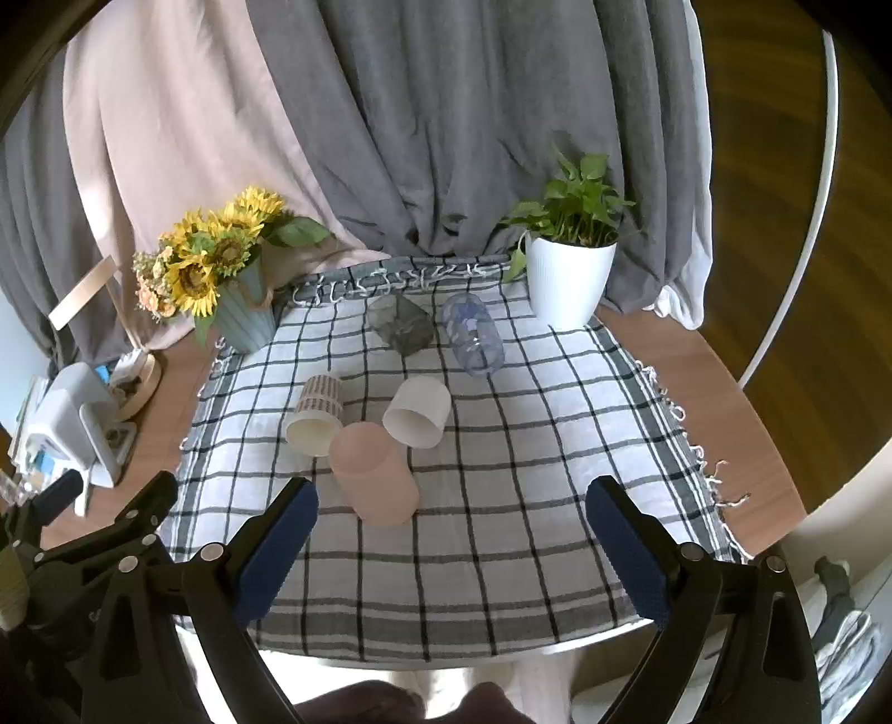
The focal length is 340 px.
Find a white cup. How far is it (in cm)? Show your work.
Pixel: (416, 416)
Opposite edges: (403, 443), (437, 380)
Apparent span = √((437 - 403)² + (443 - 380)²) = 72 px
True span ≈ 8.7 cm
Depth = focal length × true span / apparent span = 340 × 8.7 / 72 = 41.1 cm
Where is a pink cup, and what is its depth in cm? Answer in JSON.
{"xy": [367, 461], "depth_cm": 27.6}
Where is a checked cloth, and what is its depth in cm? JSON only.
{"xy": [500, 564], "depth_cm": 30.2}
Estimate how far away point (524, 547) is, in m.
0.313
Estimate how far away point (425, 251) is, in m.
0.634
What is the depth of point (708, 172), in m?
0.348
